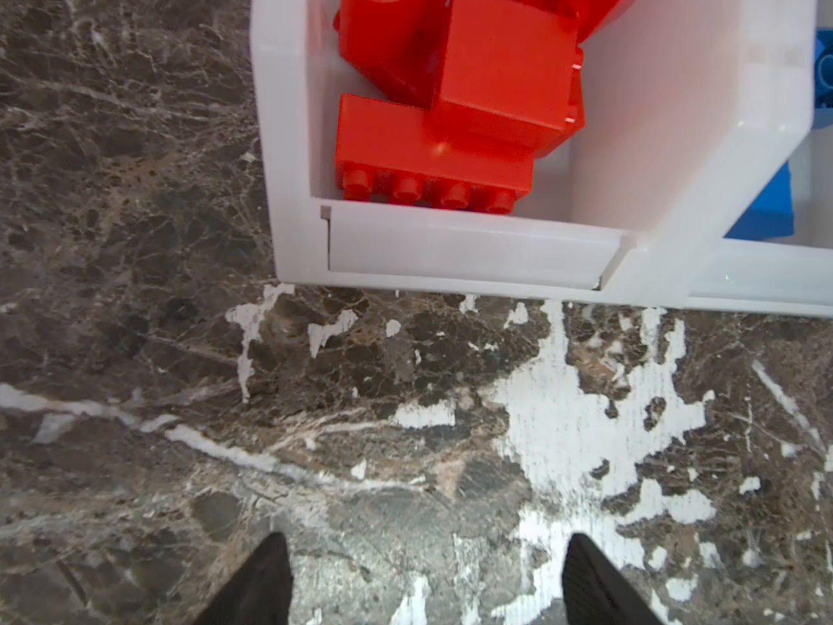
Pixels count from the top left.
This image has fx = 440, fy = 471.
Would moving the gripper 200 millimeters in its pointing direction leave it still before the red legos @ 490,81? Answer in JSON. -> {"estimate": false}
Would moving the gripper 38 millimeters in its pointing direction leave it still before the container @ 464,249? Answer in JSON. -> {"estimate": true}
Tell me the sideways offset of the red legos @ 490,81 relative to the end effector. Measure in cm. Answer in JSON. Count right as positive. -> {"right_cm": 2.0}
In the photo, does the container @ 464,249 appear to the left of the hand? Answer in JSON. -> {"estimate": false}
